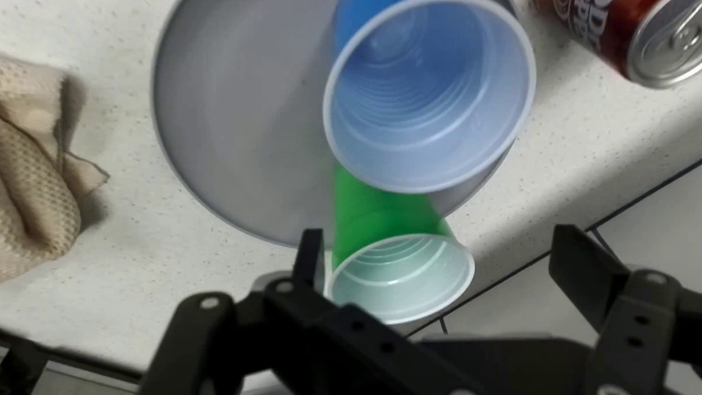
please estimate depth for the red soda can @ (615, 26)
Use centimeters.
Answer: 20.1 centimeters
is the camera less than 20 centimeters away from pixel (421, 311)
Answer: no
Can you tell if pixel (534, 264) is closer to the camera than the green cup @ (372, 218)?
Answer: no
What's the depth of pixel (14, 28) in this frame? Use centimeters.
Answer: 25.1 centimeters
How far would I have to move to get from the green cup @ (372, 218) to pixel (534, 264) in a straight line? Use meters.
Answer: 0.303 meters
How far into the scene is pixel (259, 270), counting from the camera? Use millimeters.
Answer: 427 millimeters
